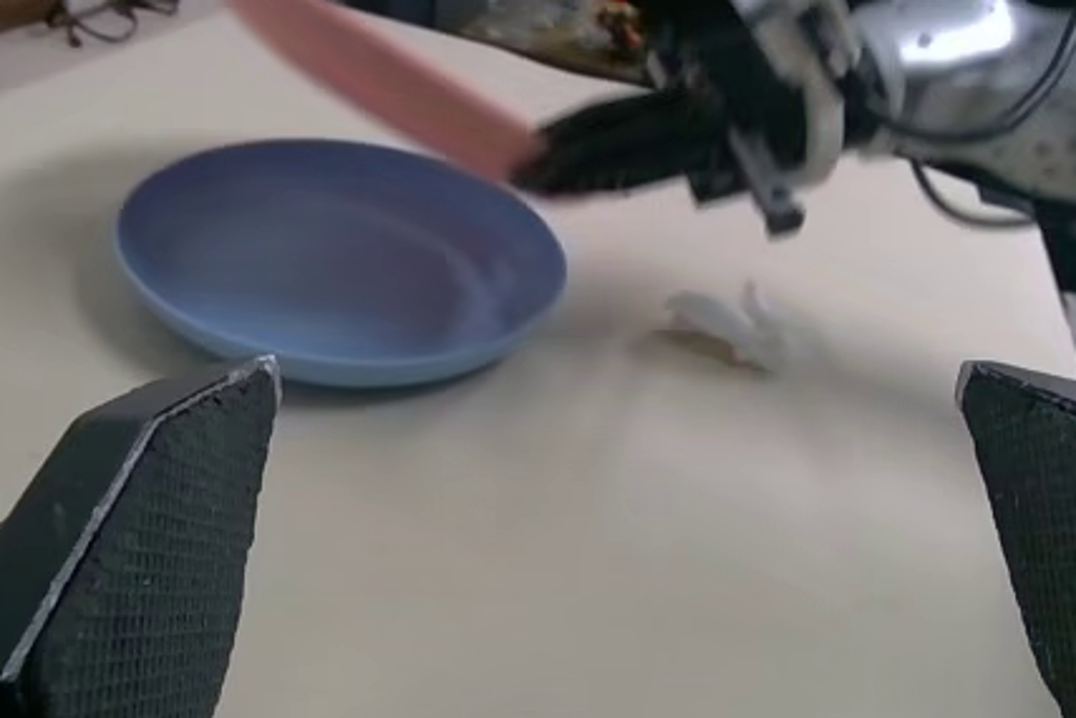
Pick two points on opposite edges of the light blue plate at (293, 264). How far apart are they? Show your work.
Actual span ~ 18.0 cm
Endpoints: (124, 264), (565, 264)
Span in the image = 565 - 124 = 441 px
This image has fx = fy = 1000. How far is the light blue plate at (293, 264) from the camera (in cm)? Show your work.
Distance = focal length * actual span / span in the image = 1000 * 18.0 / 441 = 40.8 cm
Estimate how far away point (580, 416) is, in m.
0.382
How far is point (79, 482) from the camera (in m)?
0.070
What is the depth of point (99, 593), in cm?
6.5
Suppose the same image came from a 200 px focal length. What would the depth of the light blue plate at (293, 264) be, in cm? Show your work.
Distance = focal length * actual span / span in the image = 200 * 18.0 / 441 = 8.2 cm
